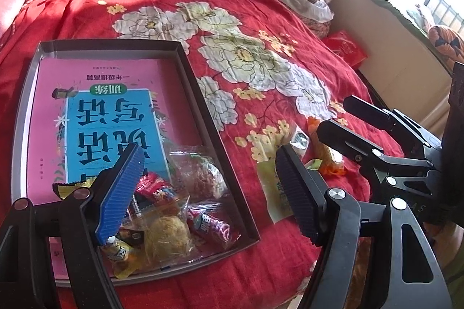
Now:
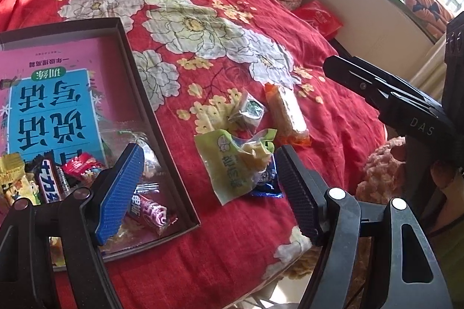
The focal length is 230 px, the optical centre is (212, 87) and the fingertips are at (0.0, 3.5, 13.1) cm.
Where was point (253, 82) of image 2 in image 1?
[298, 115]
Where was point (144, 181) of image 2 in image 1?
[210, 201]
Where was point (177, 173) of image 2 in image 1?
[242, 195]
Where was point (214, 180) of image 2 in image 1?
[268, 202]
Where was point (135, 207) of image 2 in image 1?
[204, 224]
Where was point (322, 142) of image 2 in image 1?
[354, 172]
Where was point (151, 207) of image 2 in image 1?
[218, 225]
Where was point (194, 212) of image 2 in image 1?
[255, 229]
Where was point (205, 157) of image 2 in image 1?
[263, 182]
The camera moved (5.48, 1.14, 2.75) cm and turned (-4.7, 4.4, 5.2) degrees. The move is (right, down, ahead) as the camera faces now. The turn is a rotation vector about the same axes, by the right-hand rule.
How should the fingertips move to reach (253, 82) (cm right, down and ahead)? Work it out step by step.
Same point in image 1: (298, 115)
Lens distortion: too large to triangulate
Estimated depth ≈ 34.0 cm
Right of the camera ≈ 6.2 cm
Down from the camera ≈ -0.8 cm
From the fingertips = (right, down, depth) - fingertips = (6.2, -0.8, 34.0) - (0.0, 3.5, 13.1) = (6.2, -4.3, 20.9) cm
Between the fingers? no
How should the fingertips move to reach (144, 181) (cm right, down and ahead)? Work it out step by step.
Same point in image 1: (210, 201)
Lens distortion: too large to triangulate
Estimated depth ≈ 18.6 cm
Right of the camera ≈ -6.1 cm
Down from the camera ≈ 8.4 cm
From the fingertips = (right, down, depth) - fingertips = (-6.1, 8.4, 18.6) - (0.0, 3.5, 13.1) = (-6.1, 4.9, 5.5) cm
Between the fingers? no
